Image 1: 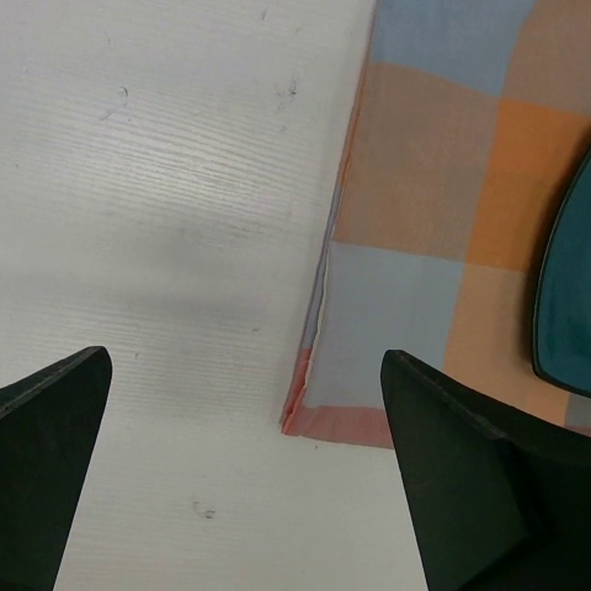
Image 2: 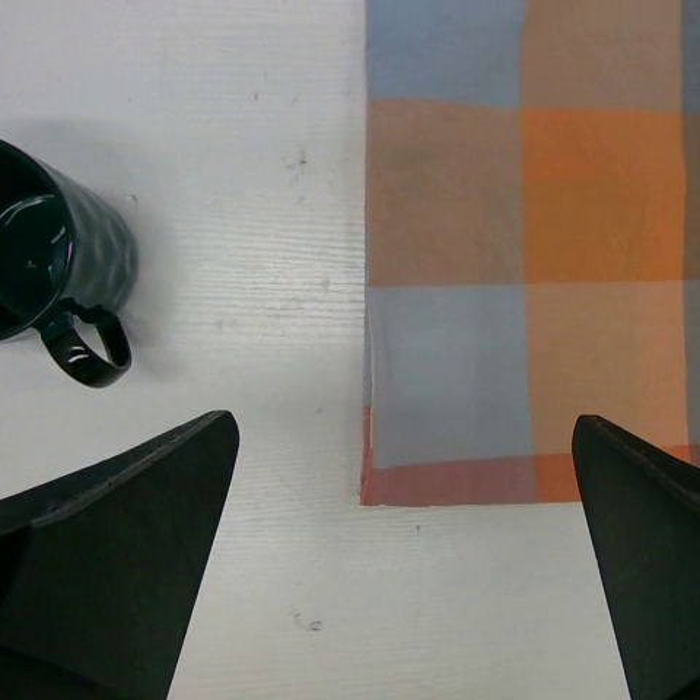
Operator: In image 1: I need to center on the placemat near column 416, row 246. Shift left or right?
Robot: Right.
